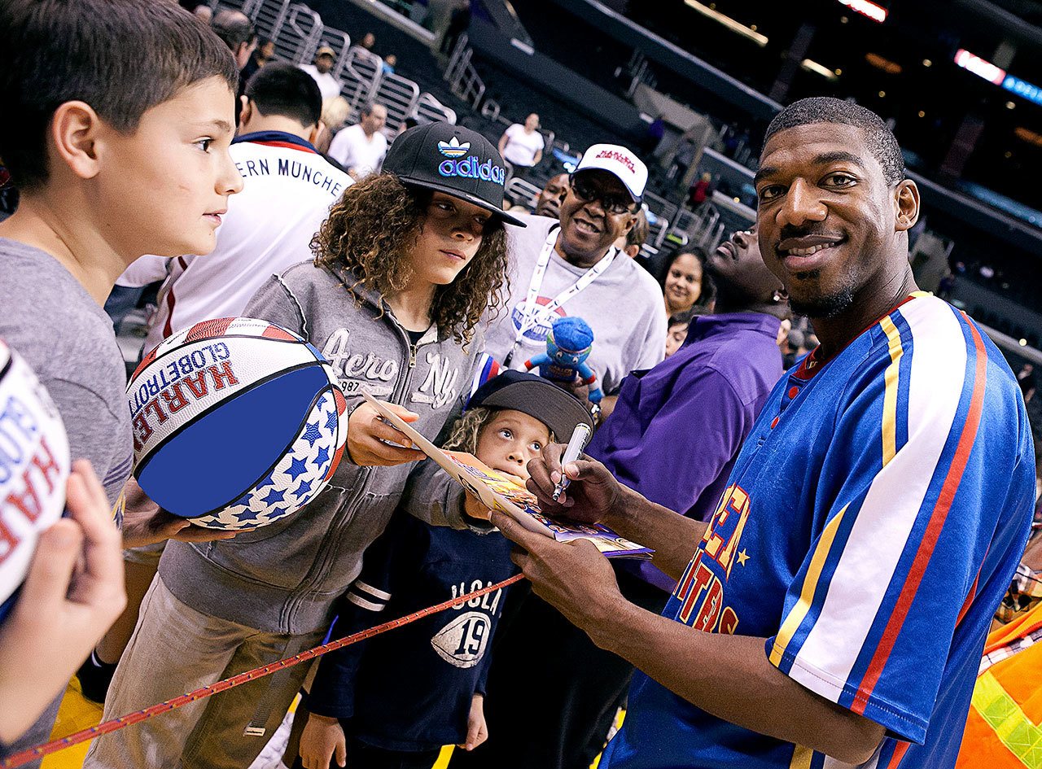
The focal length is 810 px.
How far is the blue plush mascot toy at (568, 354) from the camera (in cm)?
291.0
